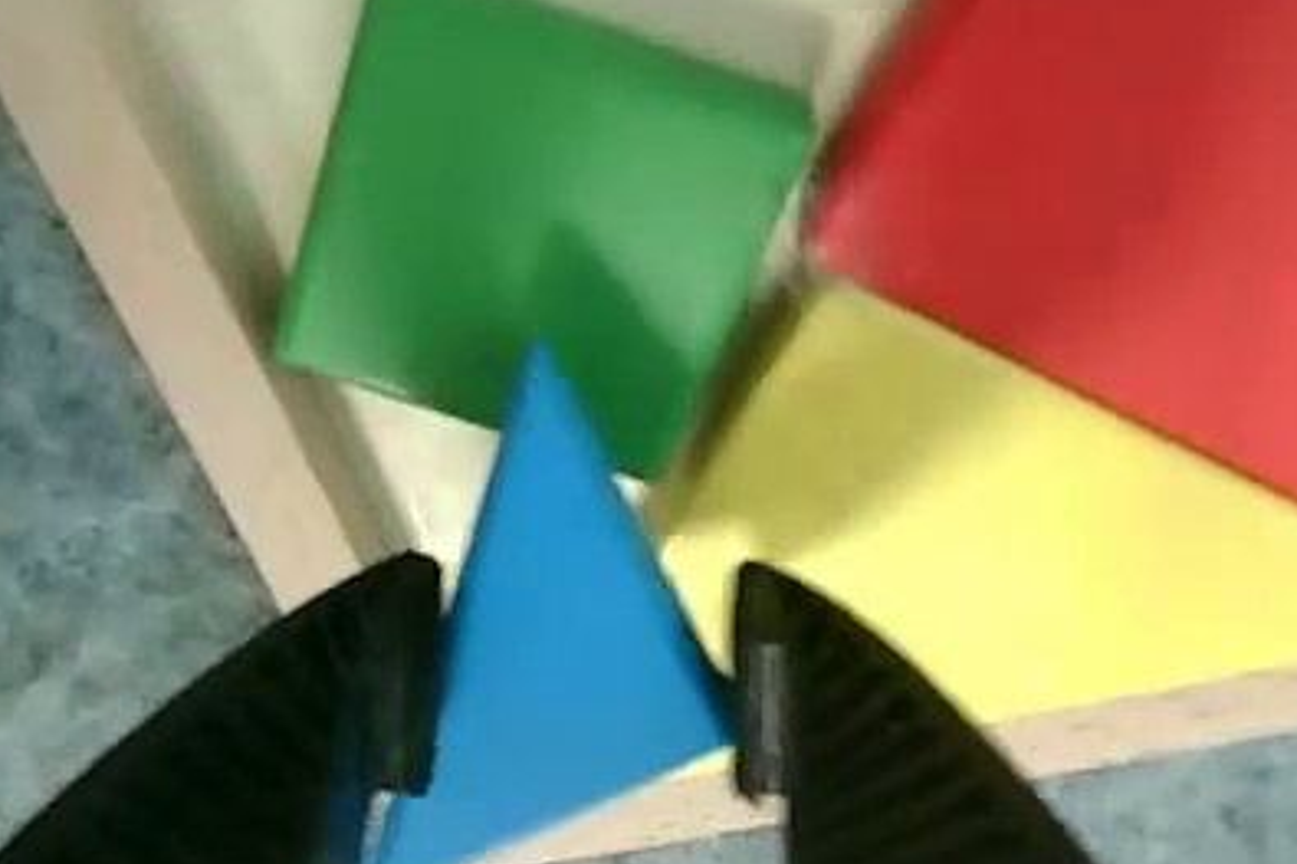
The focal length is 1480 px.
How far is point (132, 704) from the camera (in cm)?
15.5
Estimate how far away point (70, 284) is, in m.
0.133
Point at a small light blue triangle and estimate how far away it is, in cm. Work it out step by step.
Location: (559, 671)
Opposite edges: (450, 623), (735, 714)
Size in the image = √((735 − 450)² + (714 − 623)²) = 299 px
Actual size ≈ 2.3 cm
Depth = focal length × actual size / size in the image = 1480 × 2.3 / 299 = 11.4 cm
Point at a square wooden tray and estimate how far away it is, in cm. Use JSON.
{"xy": [126, 182], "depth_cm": 11.8}
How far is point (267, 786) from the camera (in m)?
0.095
